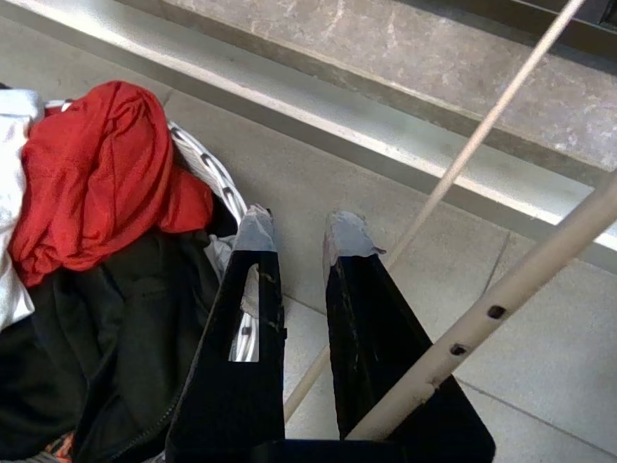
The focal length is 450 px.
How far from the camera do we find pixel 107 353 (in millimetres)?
376

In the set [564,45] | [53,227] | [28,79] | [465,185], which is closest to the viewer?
[53,227]

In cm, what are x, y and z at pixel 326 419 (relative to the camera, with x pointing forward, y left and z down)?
(66.4, -2.7, 27.5)

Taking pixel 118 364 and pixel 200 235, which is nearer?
pixel 118 364

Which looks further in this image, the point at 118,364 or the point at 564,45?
the point at 564,45

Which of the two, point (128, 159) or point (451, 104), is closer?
point (128, 159)

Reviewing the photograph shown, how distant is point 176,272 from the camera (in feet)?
1.281

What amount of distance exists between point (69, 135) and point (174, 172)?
0.095 metres

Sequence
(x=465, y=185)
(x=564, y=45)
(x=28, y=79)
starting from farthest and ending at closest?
(x=28, y=79) > (x=465, y=185) > (x=564, y=45)

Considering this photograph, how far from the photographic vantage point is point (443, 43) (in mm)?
465

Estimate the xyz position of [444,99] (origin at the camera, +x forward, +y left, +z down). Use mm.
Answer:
(457, -131, -127)

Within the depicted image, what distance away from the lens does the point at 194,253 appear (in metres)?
0.414

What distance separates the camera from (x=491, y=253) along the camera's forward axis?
704 millimetres

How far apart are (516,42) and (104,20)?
574 mm

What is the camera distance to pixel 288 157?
747 mm

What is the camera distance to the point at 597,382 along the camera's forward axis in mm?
664

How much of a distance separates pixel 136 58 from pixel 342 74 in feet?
1.376

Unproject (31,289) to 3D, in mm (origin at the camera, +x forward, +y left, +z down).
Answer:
(377, 243, 51)

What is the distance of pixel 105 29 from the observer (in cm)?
70.0

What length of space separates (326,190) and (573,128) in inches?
14.31

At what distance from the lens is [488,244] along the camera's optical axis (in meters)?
0.707

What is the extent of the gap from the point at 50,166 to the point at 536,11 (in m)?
0.433

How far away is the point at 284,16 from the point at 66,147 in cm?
26.7
